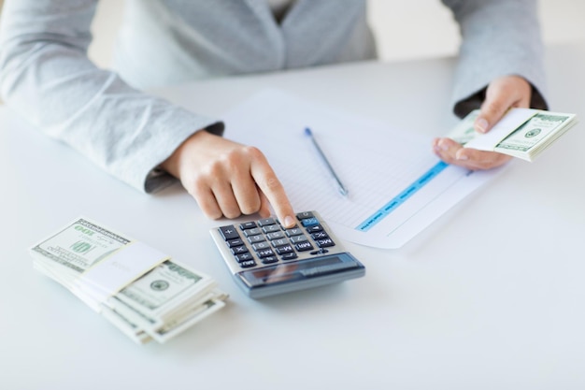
Q: Which is at less depth: the dark calculator keypad located at (276, 240) or the blue pen located at (327, 163)?
A: the dark calculator keypad
B: the blue pen
A: A: the dark calculator keypad
Q: Identify the larger of the dark calculator keypad located at (276, 240) and the hundred dollar bill located at (142, 293).
A: the hundred dollar bill
B: the dark calculator keypad
A: A: the hundred dollar bill
Q: Roughly how long would you say the calculator display screen located at (299, 270) is?
A: 0.097 m
B: 0.055 m
A: A: 0.097 m
Q: Let me know whether the hundred dollar bill located at (142, 293) exceeds 0.09 m in width.
A: Yes
B: No
A: B: No
Q: how far away is the calculator located at (285, 254) from the camera in this shot
A: 1.583 m
B: 0.906 m
A: B: 0.906 m
